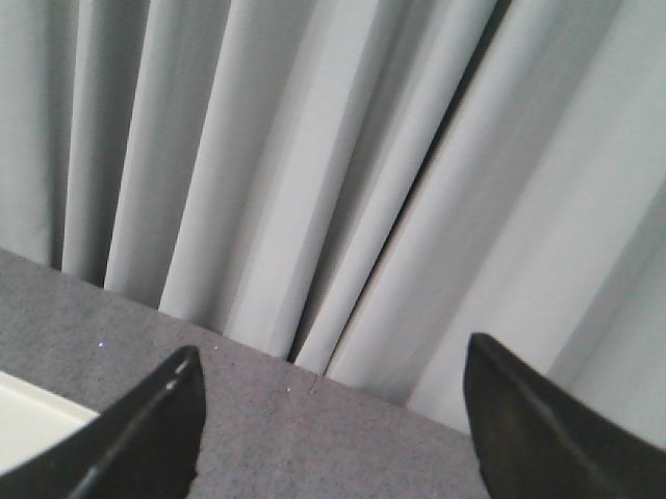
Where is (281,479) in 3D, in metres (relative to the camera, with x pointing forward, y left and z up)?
(0.504, 0.047, -0.237)

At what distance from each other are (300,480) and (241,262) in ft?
0.93

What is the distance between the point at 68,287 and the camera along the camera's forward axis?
67.3 centimetres

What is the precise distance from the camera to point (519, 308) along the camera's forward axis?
1.984 ft

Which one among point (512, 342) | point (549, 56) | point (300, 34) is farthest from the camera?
point (512, 342)

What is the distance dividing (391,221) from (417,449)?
10.52 inches

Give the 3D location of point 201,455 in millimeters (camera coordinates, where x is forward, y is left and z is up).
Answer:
(500, 124, -212)

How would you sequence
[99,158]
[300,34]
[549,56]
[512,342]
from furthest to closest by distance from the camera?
[99,158] > [512,342] > [300,34] > [549,56]

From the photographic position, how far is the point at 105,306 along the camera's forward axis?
66.1 centimetres

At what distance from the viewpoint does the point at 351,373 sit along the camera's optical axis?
0.66 metres

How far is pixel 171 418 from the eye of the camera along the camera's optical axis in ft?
0.30

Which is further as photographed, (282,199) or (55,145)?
(55,145)

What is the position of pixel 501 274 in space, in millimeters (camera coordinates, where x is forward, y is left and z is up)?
(614, -204, -45)

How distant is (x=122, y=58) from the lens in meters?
0.62

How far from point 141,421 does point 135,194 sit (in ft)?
2.03

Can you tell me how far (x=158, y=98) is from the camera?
60.9cm

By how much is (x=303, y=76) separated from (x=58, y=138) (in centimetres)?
33.4

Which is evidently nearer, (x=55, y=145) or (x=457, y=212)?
(x=457, y=212)

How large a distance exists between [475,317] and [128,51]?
0.53 m

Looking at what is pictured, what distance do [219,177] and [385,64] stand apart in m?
0.23

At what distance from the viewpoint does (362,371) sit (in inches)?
26.12

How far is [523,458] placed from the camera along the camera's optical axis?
0.282 feet

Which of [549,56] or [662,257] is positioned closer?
[549,56]
